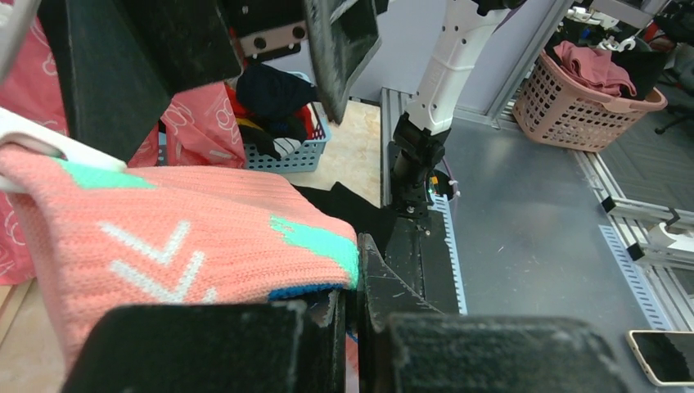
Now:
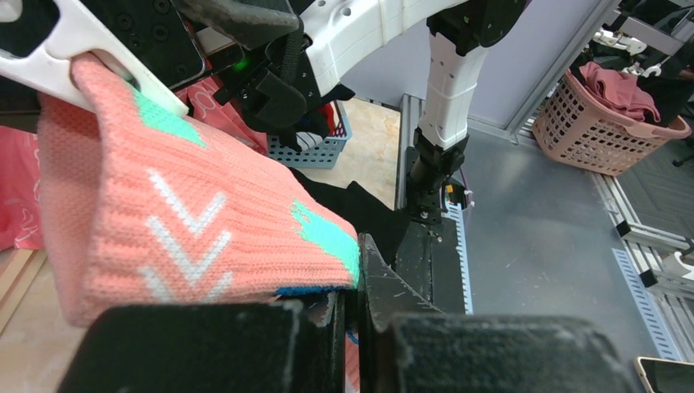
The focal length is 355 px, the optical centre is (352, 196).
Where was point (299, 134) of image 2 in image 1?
[276, 141]
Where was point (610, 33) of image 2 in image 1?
[583, 10]
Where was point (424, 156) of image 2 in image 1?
[405, 151]
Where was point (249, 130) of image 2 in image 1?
[224, 142]
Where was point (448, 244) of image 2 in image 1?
[437, 237]
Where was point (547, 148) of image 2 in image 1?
[528, 130]
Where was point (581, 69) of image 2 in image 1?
[556, 49]
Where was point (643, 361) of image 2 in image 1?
[635, 334]
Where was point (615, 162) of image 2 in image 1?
[596, 139]
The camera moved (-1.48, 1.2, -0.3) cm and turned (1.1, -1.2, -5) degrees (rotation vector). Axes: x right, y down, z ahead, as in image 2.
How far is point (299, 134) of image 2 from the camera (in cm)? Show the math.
In image 1: (276, 141)
Lens distortion: small
Corrected for the turn = (276, 141) rotated by (-1.1, 1.2, 5) degrees = (289, 142)
Parallax in x = 289 - 299 = -10 px
Pixels from centre = 289 - 352 = -63 px
Depth = (focal length * move right - pixels from centre * move ahead) / parallax = (355 * (-1.48) - (-63) * (-0.3)) / (-10) = (-525.4 - 18.9) / (-10) = -544.3 / (-10) = 54.4 cm
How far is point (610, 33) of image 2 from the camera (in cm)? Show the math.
In image 1: (583, 10)
Lens distortion: small
Corrected for the turn = (583, 10) rotated by (-1.1, 1.2, 5) degrees = (607, 37)
Parallax in y = 37 - 33 = 4 px, too small to triangulate
Depth by eye ~ 115.2 cm
